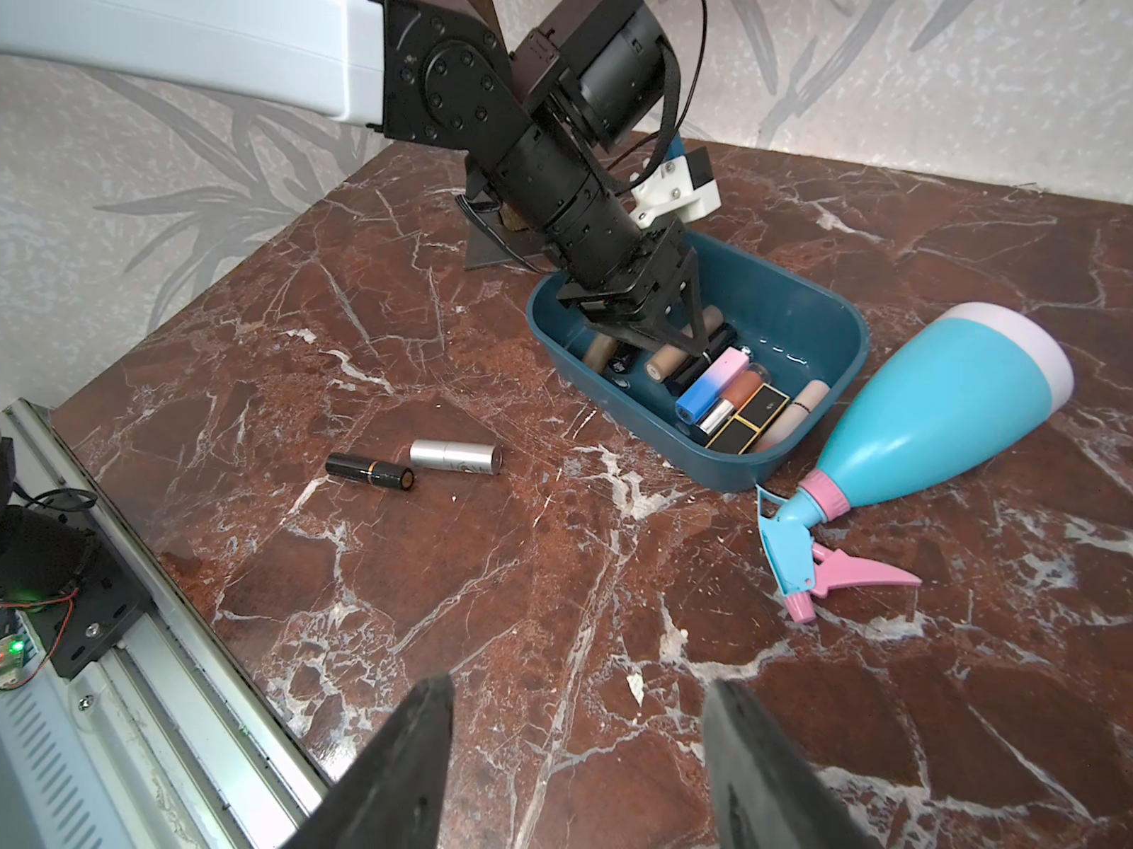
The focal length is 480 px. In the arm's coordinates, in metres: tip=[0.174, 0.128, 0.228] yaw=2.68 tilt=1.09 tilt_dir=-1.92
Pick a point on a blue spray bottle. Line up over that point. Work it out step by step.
Blue spray bottle: at (940, 419)
Going straight down, the gripper lands at: (653, 760)
Gap right in the picture ≈ 0.185 m
Gap up in the picture ≈ 0.155 m
Picture right, in the arm's axes = (cos(yaw), sin(yaw)) = (cos(2.68), sin(2.68)) = (-0.895, 0.445)
Picture up, in the arm's axes = (-sin(yaw), cos(yaw)) = (-0.445, -0.895)
Move = gap right × picture right + gap up × picture up = 0.185 × (-0.895, 0.445) + 0.155 × (-0.445, -0.895) = (-0.235, -0.056) m
Goal = tip + move = (0.174, 0.128) + (-0.235, -0.056) = (-0.061, 0.072) m
Distance to move = √((-0.235)² + (-0.056)²) = 0.242 m
Already lined up (within 0.02 m)? 0.242 ≥ 0.02, so no
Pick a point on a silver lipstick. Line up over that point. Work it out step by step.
Silver lipstick: at (457, 455)
Going straight down, the gripper lands at: (653, 760)
Gap right in the picture ≈ -0.143 m
Gap up in the picture ≈ 0.195 m
Picture right, in the arm's axes = (cos(yaw), sin(yaw)) = (cos(2.68), sin(2.68)) = (-0.895, 0.445)
Picture up, in the arm's axes = (-sin(yaw), cos(yaw)) = (-0.445, -0.895)
Move = gap right × picture right + gap up × picture up = -0.143 × (-0.895, 0.445) + 0.195 × (-0.445, -0.895) = (0.041, -0.238) m
Goal = tip + move = (0.174, 0.128) + (0.041, -0.238) = (0.215, -0.110) m
Distance to move = √(0.041² + (-0.238)²) = 0.242 m
Already lined up (within 0.02 m)? 0.242 ≥ 0.02, so no
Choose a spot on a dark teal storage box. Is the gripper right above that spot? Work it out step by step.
Dark teal storage box: at (743, 464)
Going straight down, the gripper lands at: (653, 760)
Gap right in the picture ≈ 0.071 m
Gap up in the picture ≈ 0.140 m
Picture right, in the arm's axes = (cos(yaw), sin(yaw)) = (cos(2.68), sin(2.68)) = (-0.895, 0.445)
Picture up, in the arm's axes = (-sin(yaw), cos(yaw)) = (-0.445, -0.895)
Move = gap right × picture right + gap up × picture up = 0.071 × (-0.895, 0.445) + 0.140 × (-0.445, -0.895) = (-0.126, -0.094) m
Goal = tip + move = (0.174, 0.128) + (-0.126, -0.094) = (0.048, 0.034) m
Distance to move = √((-0.126)² + (-0.094)²) = 0.157 m
Lined up (within 0.02 m)? 0.157 ≥ 0.02, so no
